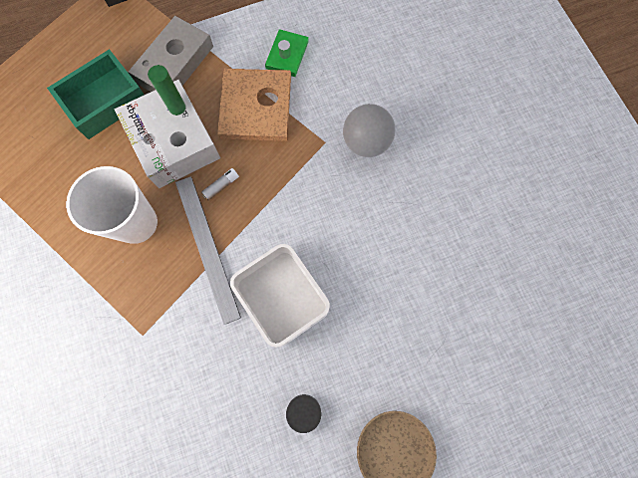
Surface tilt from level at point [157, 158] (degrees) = 0 deg
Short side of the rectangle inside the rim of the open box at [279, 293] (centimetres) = 7.6 cm
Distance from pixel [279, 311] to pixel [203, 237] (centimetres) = 13.1 cm
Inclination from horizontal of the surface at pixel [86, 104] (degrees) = 0 deg
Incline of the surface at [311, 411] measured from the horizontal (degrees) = 0 deg
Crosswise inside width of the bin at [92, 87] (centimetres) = 6.0 cm
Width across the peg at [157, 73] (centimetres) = 2.2 cm
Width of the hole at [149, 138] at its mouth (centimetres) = 1.5 cm
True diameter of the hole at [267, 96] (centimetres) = 2.9 cm
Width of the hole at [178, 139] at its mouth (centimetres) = 2.0 cm
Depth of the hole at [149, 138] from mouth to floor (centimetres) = 0.7 cm
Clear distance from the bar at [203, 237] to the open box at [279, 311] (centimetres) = 0.5 cm
